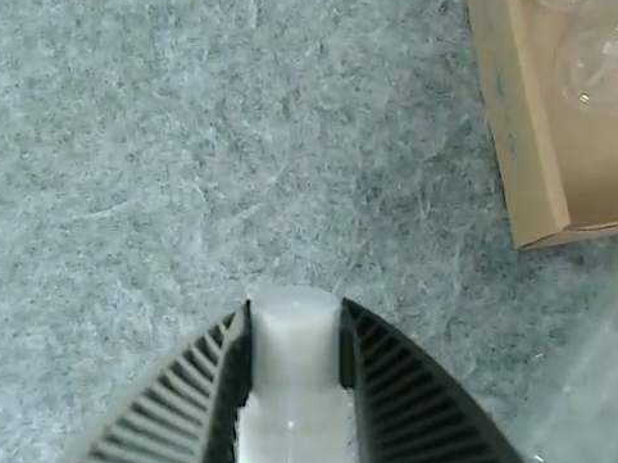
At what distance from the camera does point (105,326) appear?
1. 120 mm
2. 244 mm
2. 244 mm
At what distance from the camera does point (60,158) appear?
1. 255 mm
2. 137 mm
1. 255 mm
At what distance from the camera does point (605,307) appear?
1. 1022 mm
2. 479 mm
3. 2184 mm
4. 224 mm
4. 224 mm
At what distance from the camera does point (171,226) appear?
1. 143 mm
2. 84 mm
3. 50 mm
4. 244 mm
4. 244 mm
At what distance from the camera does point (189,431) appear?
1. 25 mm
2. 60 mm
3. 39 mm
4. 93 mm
4. 93 mm
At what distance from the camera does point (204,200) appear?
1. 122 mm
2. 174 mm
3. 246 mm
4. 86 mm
3. 246 mm
